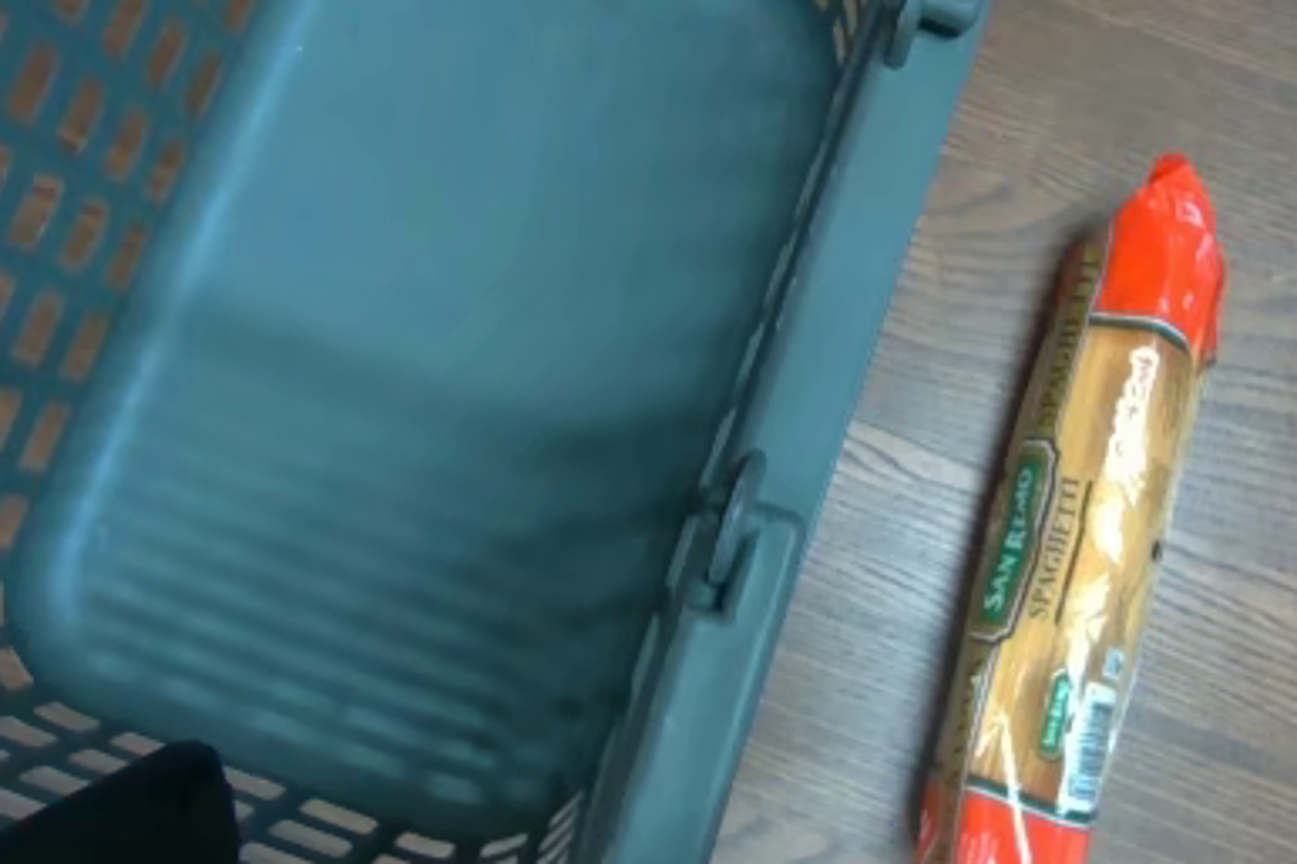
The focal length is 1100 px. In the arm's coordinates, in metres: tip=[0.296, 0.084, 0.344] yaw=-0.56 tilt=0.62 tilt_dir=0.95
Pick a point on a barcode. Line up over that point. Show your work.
Barcode: at (1097, 734)
Spot straight below the gripper: (761, 723)
Gap right in the image ~ 0.127 m
Gap up in the image ~ -0.026 m
Image right, in the arm's axes = (cos(yaw), sin(yaw)) = (cos(-0.56), sin(-0.56)) = (0.847, -0.531)
Image up, in the arm's axes = (-sin(yaw), cos(yaw)) = (0.531, 0.847)
Move = gap right * image right + gap up * image up = 0.127 * (0.847, -0.531) + (-0.026) * (0.531, 0.847) = (0.094, -0.089) m
Goal = tip + move = (0.296, 0.084) + (0.094, -0.089) = (0.390, -0.005) m
Length of the move = sqrt(0.094**2 + (-0.089)**2) = 0.129 m
Already lined up (within 0.02 m)? 0.129 >= 0.02, so no
